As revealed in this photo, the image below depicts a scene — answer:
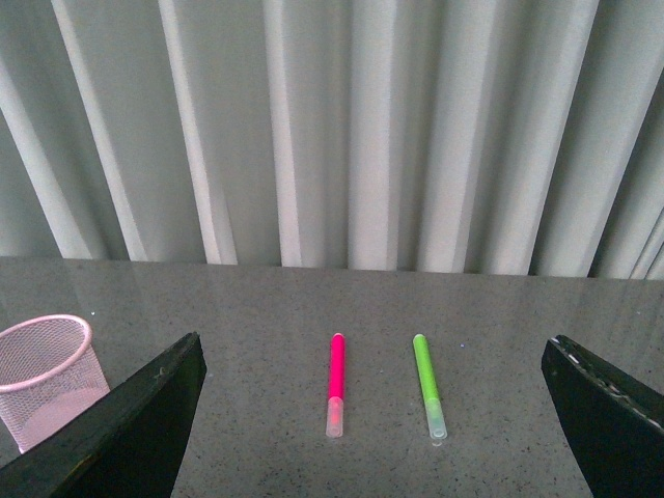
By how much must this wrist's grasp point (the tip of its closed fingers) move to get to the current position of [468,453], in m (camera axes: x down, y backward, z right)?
(0.156, -0.266, 0.114)

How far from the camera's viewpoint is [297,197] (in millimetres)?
590

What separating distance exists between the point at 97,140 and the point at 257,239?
26.5cm

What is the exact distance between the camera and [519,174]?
557 millimetres

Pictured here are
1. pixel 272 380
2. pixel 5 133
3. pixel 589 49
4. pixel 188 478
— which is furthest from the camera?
pixel 5 133

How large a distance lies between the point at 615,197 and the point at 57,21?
29.59 inches

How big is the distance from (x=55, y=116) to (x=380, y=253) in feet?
1.654

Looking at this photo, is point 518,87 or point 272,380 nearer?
point 272,380

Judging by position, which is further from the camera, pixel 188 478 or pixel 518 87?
pixel 518 87

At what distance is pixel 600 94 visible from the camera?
1.647 feet

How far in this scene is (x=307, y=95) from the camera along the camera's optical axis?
1.745 ft

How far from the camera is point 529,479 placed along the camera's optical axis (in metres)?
0.345

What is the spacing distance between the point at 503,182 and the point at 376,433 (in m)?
0.391

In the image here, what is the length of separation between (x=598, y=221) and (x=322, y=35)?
17.67 inches

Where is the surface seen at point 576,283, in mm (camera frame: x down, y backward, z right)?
(44, -614, 365)

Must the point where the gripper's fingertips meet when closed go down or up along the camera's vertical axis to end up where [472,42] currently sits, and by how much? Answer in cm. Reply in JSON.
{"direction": "up", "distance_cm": 26.7}

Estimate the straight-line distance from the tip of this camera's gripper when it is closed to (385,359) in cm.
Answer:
38.7

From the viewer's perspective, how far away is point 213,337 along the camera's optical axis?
512 millimetres

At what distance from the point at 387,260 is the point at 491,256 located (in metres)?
0.160

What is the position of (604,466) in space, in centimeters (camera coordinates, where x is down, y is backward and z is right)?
(4.1, -7.9, 5.3)

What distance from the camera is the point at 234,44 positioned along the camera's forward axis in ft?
1.716

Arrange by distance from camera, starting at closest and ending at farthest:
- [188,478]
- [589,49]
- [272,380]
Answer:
[188,478], [272,380], [589,49]

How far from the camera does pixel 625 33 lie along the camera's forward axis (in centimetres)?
46.3

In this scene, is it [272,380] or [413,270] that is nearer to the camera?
[272,380]

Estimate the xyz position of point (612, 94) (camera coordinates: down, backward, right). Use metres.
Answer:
(-0.192, -0.494, 0.338)

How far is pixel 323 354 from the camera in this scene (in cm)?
48.2

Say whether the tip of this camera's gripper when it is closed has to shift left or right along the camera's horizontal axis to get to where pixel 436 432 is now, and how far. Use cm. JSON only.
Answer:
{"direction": "right", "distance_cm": 8.9}
